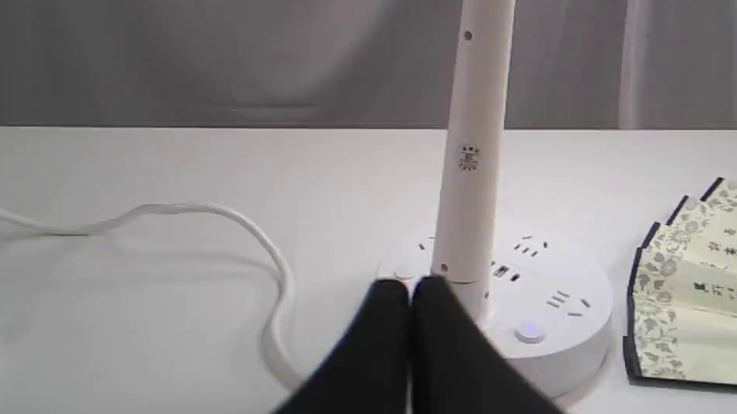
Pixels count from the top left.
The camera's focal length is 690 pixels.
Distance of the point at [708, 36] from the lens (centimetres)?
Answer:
Around 139.3 centimetres.
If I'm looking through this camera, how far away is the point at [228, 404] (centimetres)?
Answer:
Close to 39.0 centimetres.
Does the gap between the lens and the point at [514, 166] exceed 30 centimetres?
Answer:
Yes.
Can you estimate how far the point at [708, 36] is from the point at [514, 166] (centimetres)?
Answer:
Straight line: 99.5 centimetres.
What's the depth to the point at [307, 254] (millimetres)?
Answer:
It's 516 millimetres away.
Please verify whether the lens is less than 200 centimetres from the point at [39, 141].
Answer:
Yes.
